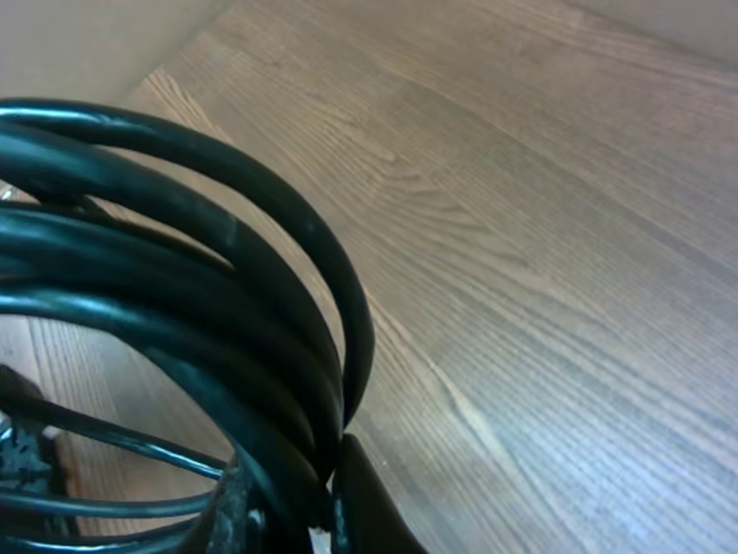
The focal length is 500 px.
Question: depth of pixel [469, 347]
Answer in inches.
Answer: Pixel [469, 347] sits about 17.1 inches away.

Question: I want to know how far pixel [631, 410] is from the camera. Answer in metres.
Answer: I'd say 0.381 metres.

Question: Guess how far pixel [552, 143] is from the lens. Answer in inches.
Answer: Roughly 19.6 inches.

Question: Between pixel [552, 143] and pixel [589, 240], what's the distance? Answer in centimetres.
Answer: ~11.1 centimetres

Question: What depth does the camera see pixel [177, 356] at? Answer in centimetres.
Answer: Around 6.9 centimetres.

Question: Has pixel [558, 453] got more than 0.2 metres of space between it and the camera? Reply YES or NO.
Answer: YES.

